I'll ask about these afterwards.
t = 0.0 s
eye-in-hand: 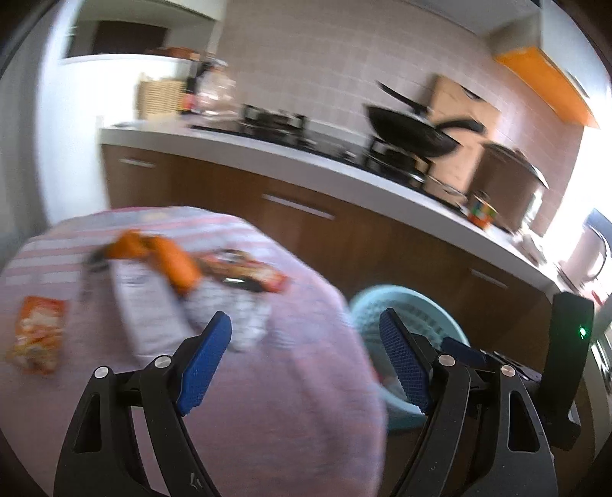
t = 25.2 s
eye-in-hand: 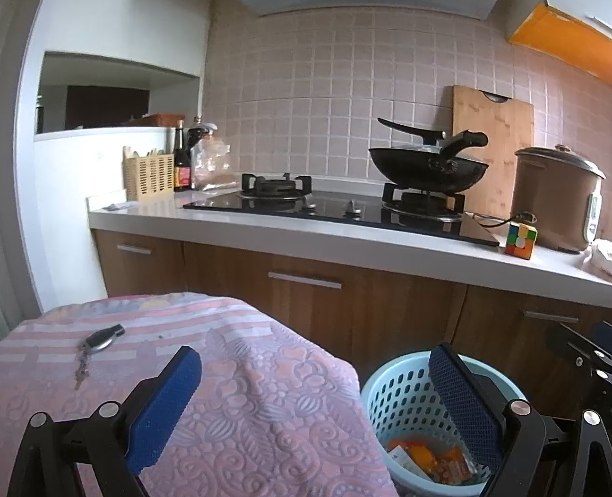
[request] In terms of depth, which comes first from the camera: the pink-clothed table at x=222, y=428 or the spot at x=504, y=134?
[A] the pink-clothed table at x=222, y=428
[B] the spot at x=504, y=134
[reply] [A] the pink-clothed table at x=222, y=428
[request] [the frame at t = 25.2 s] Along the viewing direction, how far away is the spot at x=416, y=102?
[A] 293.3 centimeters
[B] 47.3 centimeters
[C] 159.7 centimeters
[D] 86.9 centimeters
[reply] [D] 86.9 centimeters
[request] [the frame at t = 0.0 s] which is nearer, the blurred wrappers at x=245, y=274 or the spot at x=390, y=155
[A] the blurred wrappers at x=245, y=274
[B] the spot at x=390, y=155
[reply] [A] the blurred wrappers at x=245, y=274
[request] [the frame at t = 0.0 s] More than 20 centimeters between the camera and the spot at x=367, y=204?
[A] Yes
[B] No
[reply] [A] Yes
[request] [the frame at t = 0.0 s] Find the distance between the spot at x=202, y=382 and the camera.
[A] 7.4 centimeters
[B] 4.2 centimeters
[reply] [A] 7.4 centimeters
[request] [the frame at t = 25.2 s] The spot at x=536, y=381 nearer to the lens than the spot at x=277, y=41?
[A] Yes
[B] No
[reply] [A] Yes
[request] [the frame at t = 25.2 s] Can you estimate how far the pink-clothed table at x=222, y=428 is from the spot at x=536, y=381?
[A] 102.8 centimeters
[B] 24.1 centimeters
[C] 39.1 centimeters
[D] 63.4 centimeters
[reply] [D] 63.4 centimeters
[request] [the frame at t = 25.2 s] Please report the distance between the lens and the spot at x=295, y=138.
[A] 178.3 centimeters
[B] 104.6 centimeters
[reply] [B] 104.6 centimeters
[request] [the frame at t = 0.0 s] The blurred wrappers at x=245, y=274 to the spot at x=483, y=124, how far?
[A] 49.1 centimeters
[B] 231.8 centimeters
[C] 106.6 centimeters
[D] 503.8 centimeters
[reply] [C] 106.6 centimeters
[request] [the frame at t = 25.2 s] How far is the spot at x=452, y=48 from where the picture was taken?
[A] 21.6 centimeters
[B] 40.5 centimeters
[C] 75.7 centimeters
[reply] [C] 75.7 centimeters
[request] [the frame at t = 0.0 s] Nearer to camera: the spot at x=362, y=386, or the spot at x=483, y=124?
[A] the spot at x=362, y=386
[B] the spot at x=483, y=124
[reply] [A] the spot at x=362, y=386
